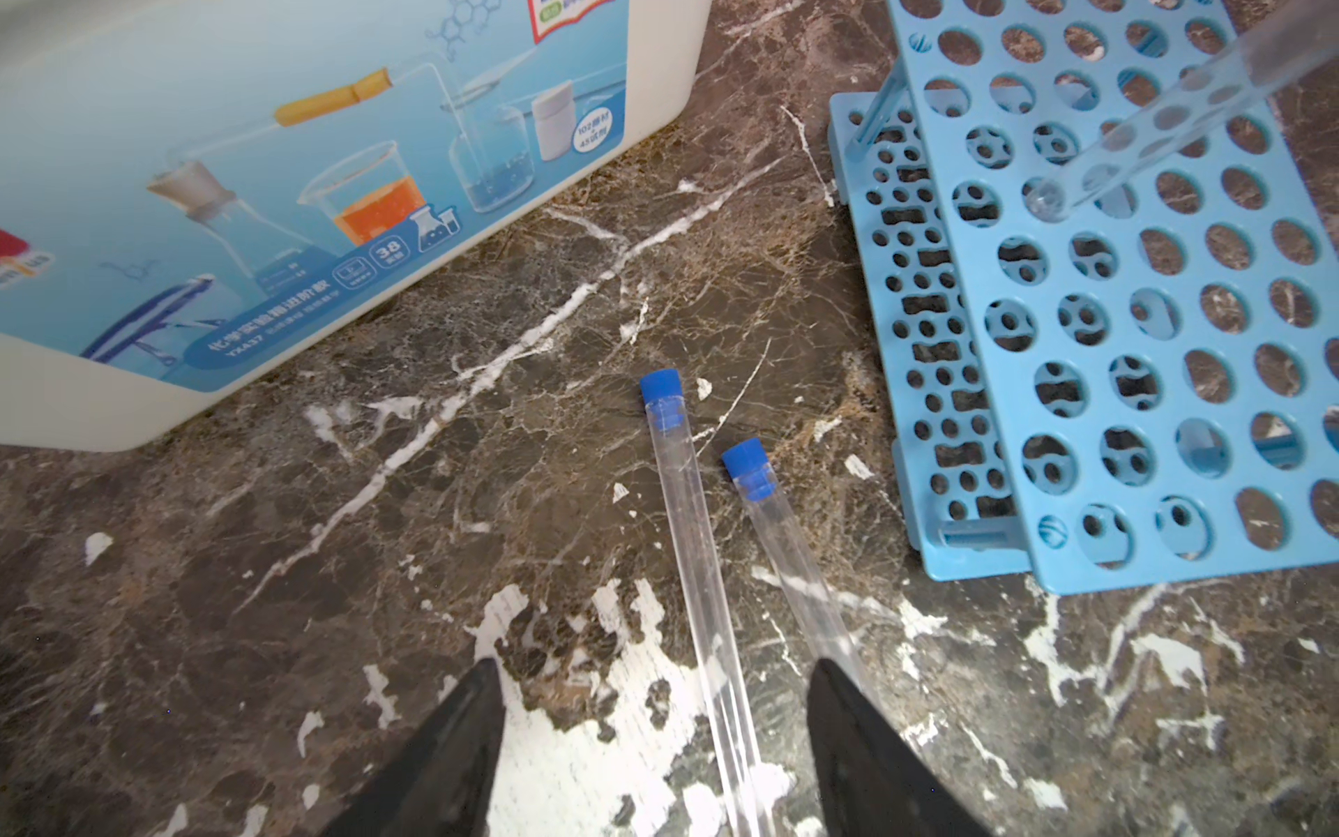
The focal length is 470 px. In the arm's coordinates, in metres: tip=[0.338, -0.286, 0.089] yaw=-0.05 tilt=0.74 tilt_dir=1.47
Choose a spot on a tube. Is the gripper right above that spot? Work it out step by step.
Tube: pixel (662, 390)
Spot straight below the gripper: (639, 631)
Error right in the image ≈ 0.009 m
Error up in the image ≈ 0.081 m
Image right, in the arm's axes = (cos(yaw), sin(yaw)) = (cos(-0.05), sin(-0.05)) = (0.999, -0.050)
Image up, in the arm's axes = (-sin(yaw), cos(yaw)) = (0.050, 0.999)
Move = error right * image right + error up * image up = 0.009 * (0.999, -0.050) + 0.081 * (0.050, 0.999) = (0.013, 0.080) m
New position = tip + move = (0.338, -0.286) + (0.013, 0.080) = (0.351, -0.206) m
Length of the move = sqrt(0.013^2 + 0.080^2) = 0.081 m
Lined up (within 0.02 m)? 0.081 >= 0.02, so no
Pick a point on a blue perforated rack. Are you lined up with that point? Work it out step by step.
Blue perforated rack: pixel (1109, 353)
Spot straight below the gripper: (639, 631)
Error right in the image ≈ 0.139 m
Error up in the image ≈ 0.078 m
Image right, in the arm's axes = (cos(yaw), sin(yaw)) = (cos(-0.05), sin(-0.05)) = (0.999, -0.050)
Image up, in the arm's axes = (-sin(yaw), cos(yaw)) = (0.050, 0.999)
Move = error right * image right + error up * image up = 0.139 * (0.999, -0.050) + 0.078 * (0.050, 0.999) = (0.143, 0.071) m
New position = tip + move = (0.338, -0.286) + (0.143, 0.071) = (0.481, -0.215) m
Length of the move = sqrt(0.143^2 + 0.071^2) = 0.160 m
Lined up (within 0.02 m)? 0.160 >= 0.02, so no
